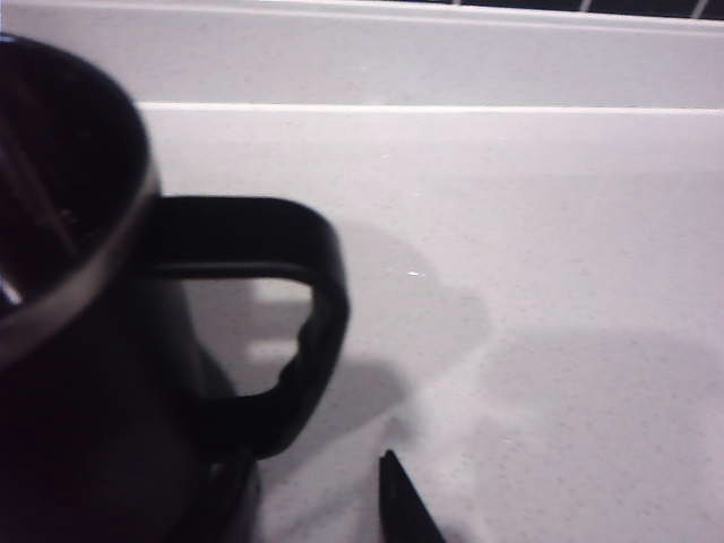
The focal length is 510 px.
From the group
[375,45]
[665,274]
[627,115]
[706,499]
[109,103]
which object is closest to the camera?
[109,103]

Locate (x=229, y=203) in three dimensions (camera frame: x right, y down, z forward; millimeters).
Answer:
(-25, -12, 92)

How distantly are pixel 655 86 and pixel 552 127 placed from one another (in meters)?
0.077

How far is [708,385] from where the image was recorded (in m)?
0.199

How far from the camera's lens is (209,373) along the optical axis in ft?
0.578

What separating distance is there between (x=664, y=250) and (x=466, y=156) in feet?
0.358

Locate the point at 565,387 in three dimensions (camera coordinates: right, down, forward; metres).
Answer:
(0.072, 0.043, 0.190)

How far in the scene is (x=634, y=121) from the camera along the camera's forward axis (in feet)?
1.091

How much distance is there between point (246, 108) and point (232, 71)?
0.068ft

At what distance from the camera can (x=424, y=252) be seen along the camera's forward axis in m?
0.230

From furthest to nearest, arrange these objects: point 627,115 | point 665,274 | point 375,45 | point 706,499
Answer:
point 627,115
point 375,45
point 665,274
point 706,499

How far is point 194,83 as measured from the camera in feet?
0.896

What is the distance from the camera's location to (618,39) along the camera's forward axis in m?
0.300

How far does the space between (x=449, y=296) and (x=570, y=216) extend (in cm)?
9.0

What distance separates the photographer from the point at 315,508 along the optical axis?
0.152 m

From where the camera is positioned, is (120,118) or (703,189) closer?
(120,118)

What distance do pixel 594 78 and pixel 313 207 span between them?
0.658 ft

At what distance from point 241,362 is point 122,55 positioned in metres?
0.176

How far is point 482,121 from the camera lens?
31.0cm

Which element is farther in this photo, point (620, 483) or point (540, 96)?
point (540, 96)

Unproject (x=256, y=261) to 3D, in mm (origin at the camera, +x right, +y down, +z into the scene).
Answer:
(-18, -1, 83)

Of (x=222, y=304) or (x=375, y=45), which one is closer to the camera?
(x=222, y=304)

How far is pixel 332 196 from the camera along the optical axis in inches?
9.75
